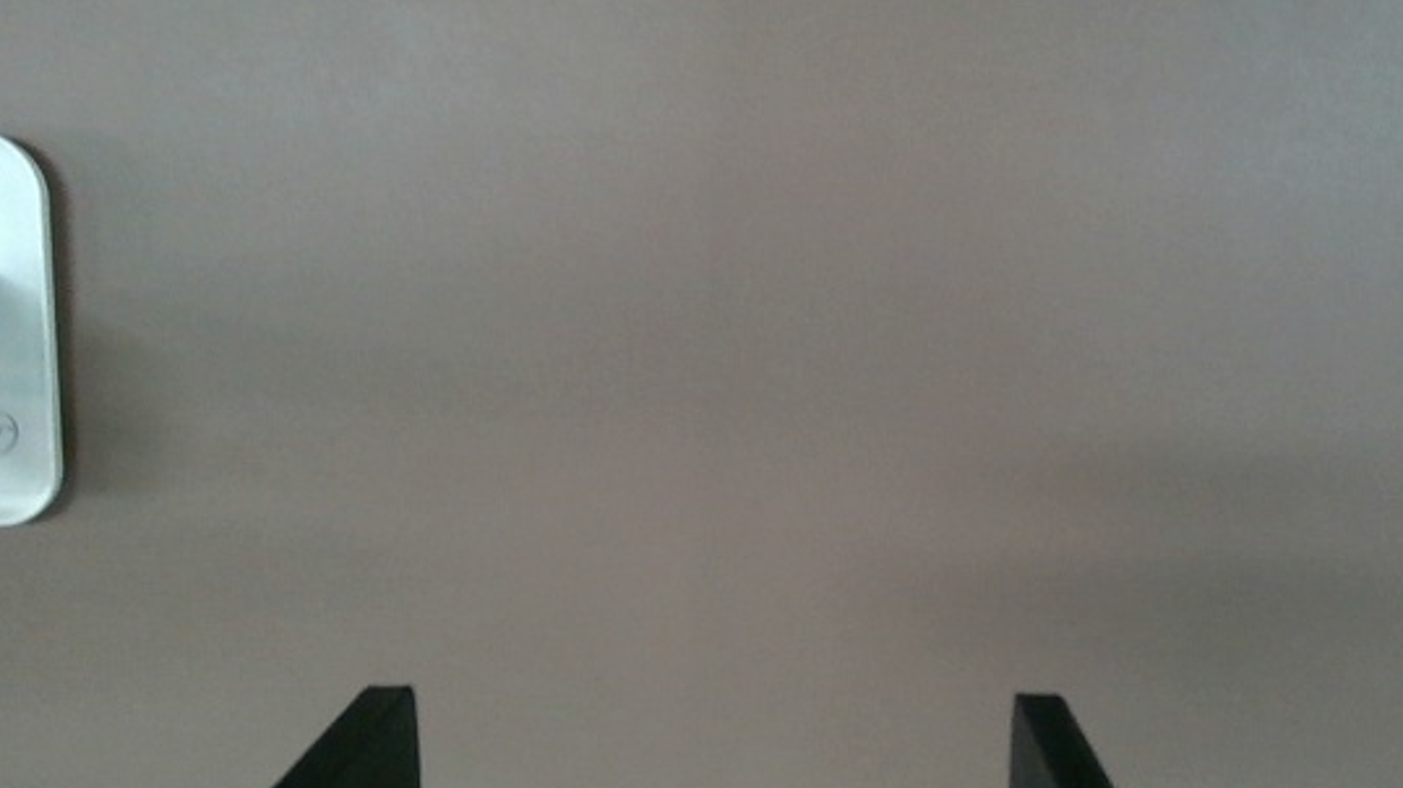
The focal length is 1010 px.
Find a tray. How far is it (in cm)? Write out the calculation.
Pixel: (11, 424)
Opposite edges: (9, 142), (9, 525)
Size in the image = 525 - 142 = 383 px
Actual size: about 21.4 cm
Depth = focal length * actual size / size in the image = 1010 * 21.4 / 383 = 56.4 cm
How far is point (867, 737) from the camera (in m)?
0.589
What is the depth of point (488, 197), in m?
0.549
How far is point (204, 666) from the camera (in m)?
0.587
